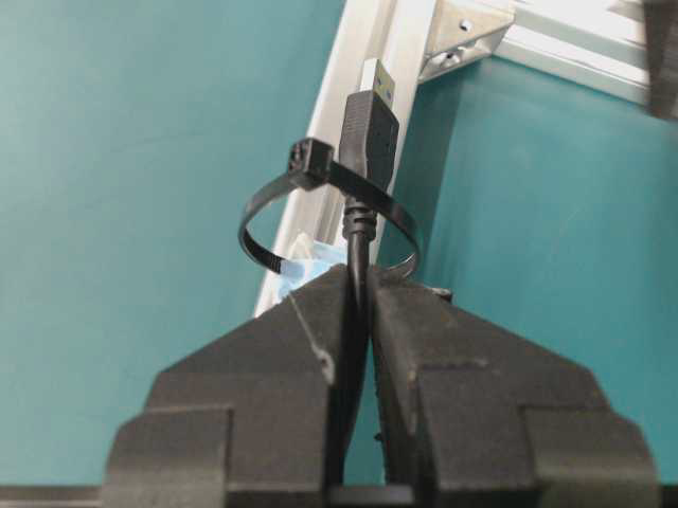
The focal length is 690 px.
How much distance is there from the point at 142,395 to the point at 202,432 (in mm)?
136

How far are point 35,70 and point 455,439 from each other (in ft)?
0.69

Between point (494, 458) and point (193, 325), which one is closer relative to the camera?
point (494, 458)

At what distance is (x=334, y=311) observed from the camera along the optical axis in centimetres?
11.2

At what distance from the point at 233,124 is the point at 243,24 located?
0.04 metres

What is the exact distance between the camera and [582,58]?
25.4 centimetres

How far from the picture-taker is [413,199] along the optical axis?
0.24 metres

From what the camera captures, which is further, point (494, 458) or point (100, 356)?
point (100, 356)

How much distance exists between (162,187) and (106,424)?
76 millimetres

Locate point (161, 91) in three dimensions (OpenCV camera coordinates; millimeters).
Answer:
(-59, -59, 234)

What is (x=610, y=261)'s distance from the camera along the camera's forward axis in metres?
0.24

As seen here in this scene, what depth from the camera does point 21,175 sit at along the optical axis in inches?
8.48

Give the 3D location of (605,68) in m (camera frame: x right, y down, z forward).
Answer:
(0.101, -0.073, 0.256)

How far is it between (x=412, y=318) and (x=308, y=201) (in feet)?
0.32

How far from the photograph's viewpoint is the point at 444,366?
0.276ft

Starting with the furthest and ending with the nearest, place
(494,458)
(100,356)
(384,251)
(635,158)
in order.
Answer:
(635,158)
(384,251)
(100,356)
(494,458)

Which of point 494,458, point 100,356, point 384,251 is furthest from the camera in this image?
point 384,251

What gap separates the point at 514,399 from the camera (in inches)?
3.02

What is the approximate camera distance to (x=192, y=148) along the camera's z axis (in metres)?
0.23

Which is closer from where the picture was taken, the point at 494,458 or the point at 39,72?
the point at 494,458

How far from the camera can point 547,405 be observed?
0.07 meters

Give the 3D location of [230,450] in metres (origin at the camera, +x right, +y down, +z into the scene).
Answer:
(-0.010, 0.019, 0.069)

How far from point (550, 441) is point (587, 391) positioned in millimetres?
11
